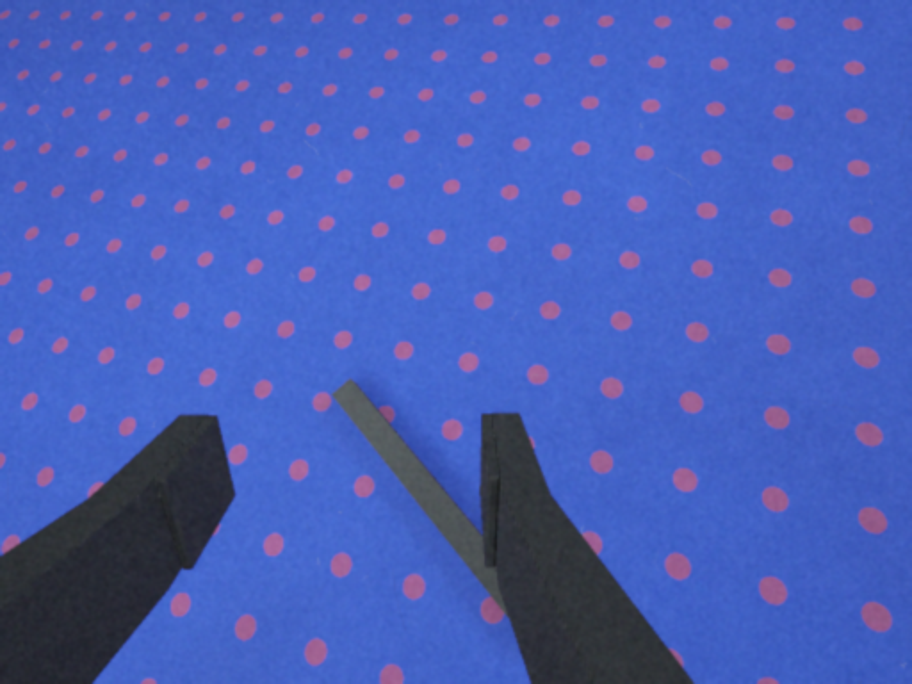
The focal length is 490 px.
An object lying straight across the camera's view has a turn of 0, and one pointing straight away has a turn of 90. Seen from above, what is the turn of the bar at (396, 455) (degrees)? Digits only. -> 49
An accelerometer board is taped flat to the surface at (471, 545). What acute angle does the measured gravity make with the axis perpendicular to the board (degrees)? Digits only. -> 1
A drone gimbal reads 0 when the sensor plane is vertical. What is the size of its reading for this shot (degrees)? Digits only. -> 67
